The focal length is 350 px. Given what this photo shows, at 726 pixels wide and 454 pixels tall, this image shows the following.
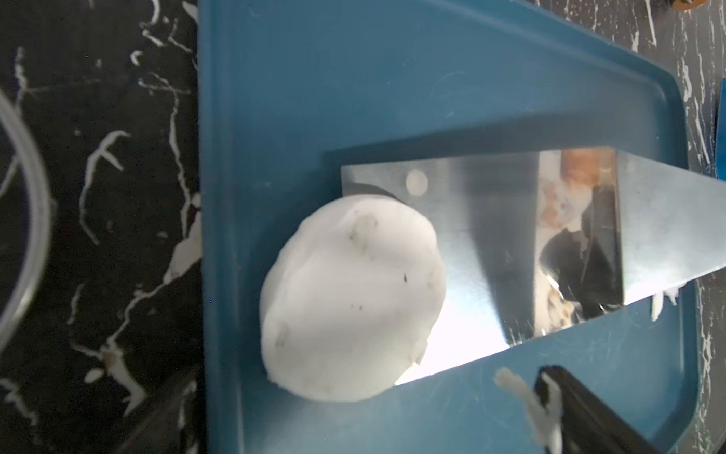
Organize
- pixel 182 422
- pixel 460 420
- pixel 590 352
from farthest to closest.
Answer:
1. pixel 590 352
2. pixel 460 420
3. pixel 182 422

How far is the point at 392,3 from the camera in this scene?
12.8 centimetres

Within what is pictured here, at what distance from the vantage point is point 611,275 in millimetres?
151

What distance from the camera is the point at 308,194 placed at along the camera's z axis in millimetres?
114

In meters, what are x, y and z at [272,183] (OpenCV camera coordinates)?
(-0.028, -0.013, 0.108)

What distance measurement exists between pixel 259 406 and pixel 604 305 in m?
0.14

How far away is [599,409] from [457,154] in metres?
0.10

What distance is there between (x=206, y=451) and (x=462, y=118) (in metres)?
0.14

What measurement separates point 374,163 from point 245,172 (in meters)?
0.05

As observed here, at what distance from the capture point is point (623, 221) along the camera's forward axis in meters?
0.15

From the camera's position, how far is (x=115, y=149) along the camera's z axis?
0.09 metres

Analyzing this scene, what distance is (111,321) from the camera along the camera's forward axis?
0.09m

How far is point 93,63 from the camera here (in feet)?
0.28

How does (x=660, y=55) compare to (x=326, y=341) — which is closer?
(x=326, y=341)

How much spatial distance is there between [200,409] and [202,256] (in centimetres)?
3.6

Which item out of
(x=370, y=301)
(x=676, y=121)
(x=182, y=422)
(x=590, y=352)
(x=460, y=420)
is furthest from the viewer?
(x=676, y=121)

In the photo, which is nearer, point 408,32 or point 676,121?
point 408,32

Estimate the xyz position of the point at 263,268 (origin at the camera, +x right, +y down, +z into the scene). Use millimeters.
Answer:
(-30, 11, 108)

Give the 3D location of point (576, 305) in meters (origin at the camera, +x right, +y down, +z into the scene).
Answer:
(0.092, 0.031, 0.151)

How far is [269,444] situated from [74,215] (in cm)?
8.0

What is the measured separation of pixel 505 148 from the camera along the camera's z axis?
166 millimetres

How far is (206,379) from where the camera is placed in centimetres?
9.9

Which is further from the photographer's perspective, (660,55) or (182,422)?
(660,55)
